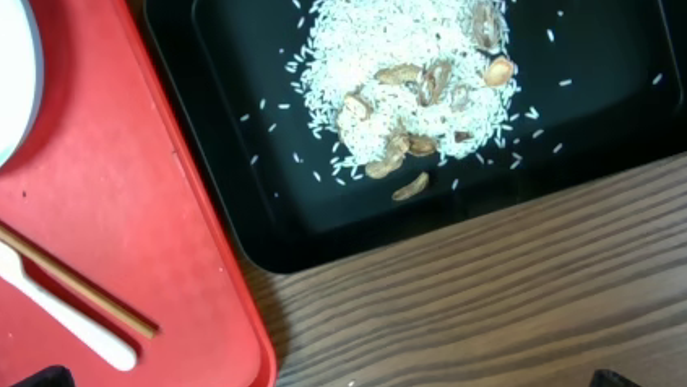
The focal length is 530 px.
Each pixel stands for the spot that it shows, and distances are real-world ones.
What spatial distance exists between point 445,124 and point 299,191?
9.9 cm

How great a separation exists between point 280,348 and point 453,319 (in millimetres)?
121

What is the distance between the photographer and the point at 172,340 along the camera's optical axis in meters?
0.374

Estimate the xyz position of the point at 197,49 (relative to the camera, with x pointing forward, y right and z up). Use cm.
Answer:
(32.0, -8.9, 8.8)

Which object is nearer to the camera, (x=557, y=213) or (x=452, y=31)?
(x=452, y=31)

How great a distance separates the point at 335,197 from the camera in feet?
1.091

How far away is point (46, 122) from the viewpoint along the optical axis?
35.1 centimetres

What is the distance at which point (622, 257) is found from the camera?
0.316m

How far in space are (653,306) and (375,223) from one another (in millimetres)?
175

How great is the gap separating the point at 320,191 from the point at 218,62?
10.2cm

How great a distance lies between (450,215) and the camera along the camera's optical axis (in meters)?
0.307

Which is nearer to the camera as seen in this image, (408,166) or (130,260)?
(408,166)

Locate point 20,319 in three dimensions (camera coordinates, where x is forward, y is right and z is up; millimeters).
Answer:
(391, -246, -96)

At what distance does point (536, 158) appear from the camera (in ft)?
1.013

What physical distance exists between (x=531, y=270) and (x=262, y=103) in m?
0.196

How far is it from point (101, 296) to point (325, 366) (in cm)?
16.8

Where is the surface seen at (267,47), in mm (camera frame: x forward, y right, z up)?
(318, -46, 88)

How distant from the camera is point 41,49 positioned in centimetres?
33.8

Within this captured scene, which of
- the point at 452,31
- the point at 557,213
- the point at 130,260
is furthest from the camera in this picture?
the point at 130,260

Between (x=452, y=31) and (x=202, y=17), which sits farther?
(x=202, y=17)

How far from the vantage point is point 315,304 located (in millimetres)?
353

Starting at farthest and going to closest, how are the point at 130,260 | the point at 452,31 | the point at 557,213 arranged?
the point at 130,260 > the point at 557,213 > the point at 452,31

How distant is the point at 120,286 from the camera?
37.1 cm
